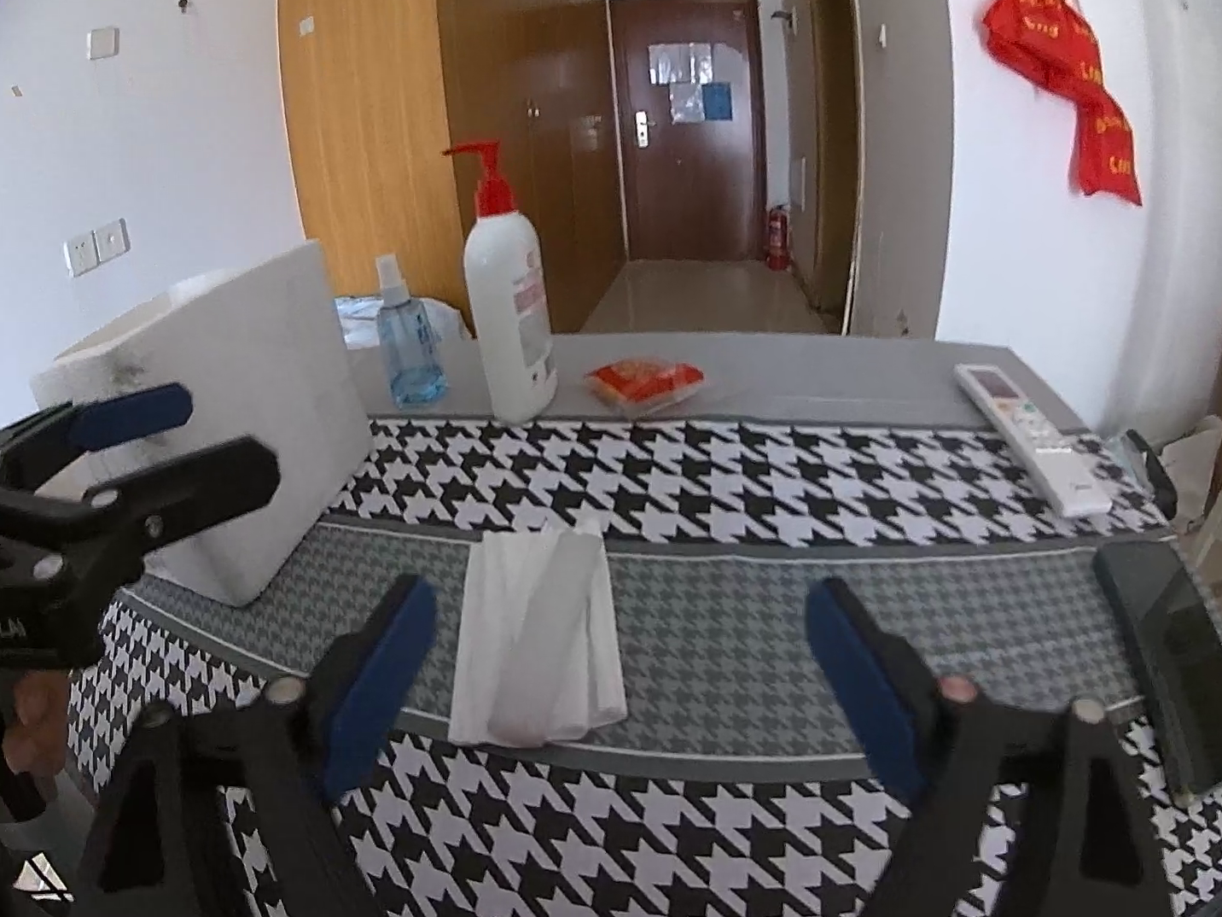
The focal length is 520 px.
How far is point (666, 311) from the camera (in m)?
2.773
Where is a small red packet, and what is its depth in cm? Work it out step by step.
Location: (640, 387)
Edges: (591, 388), (699, 388)
Span in pixels = 699 - 591 = 108 px
Physical span: about 8.0 cm
Depth = focal length * physical span / span in pixels = 520 * 8.0 / 108 = 38.5 cm
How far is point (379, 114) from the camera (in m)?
1.152
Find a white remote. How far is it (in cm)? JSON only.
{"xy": [1061, 471], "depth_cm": 24.3}
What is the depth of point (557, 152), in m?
2.061
